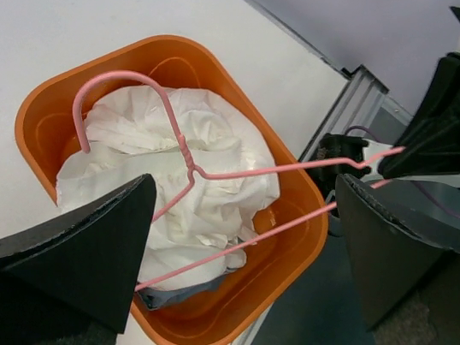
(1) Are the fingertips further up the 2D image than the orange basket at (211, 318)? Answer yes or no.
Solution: Yes
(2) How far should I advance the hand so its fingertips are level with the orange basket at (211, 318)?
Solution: 24 mm
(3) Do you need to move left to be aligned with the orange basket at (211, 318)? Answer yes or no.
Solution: Yes
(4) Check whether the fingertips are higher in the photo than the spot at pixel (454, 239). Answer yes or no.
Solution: Yes
